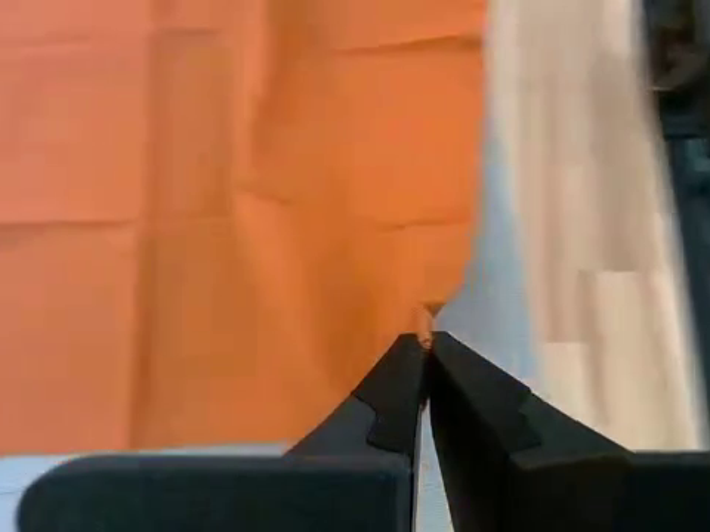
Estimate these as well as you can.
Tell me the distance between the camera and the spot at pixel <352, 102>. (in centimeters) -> 28 centimetres.
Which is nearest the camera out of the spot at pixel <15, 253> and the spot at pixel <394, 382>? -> The spot at pixel <394, 382>.
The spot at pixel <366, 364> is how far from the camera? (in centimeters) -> 24 centimetres.
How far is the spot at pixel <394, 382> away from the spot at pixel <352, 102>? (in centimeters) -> 23 centimetres.
